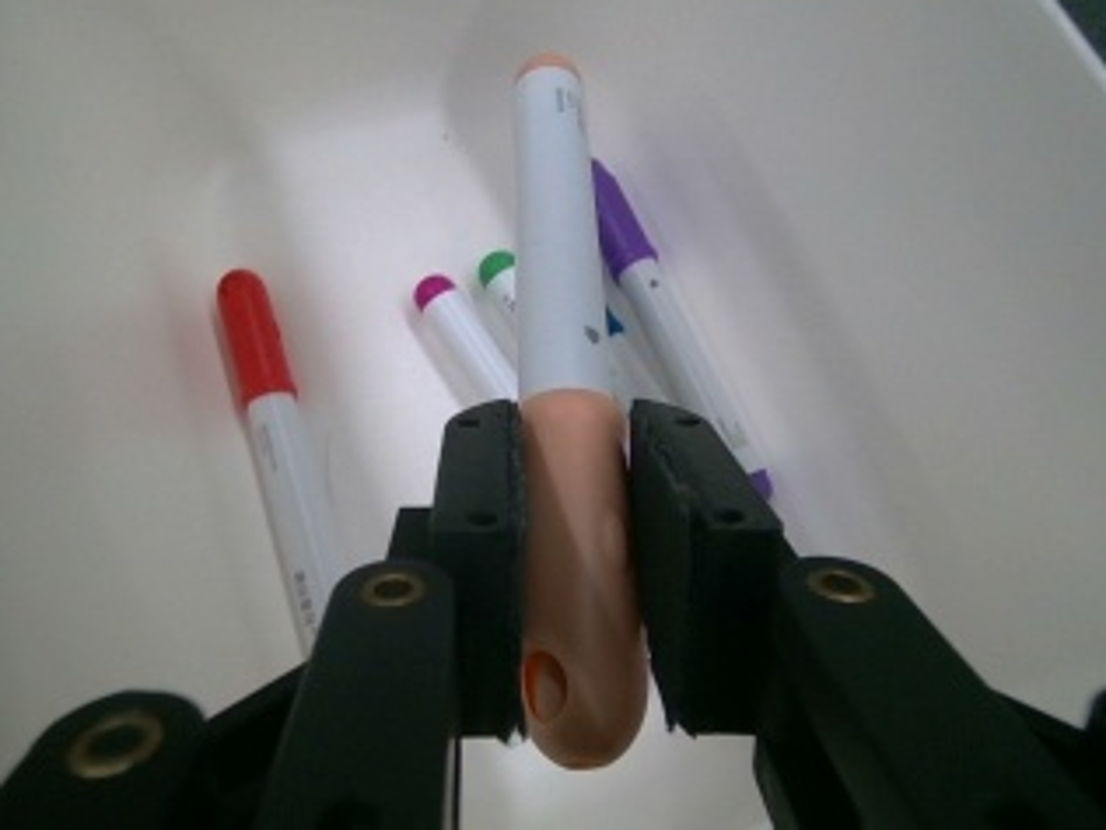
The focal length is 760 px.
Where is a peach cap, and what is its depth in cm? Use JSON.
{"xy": [579, 523], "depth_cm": 9.3}
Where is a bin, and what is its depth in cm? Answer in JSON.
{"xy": [85, 236], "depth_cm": 16.7}
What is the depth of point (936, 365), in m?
0.178
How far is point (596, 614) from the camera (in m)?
0.089
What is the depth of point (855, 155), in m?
0.183
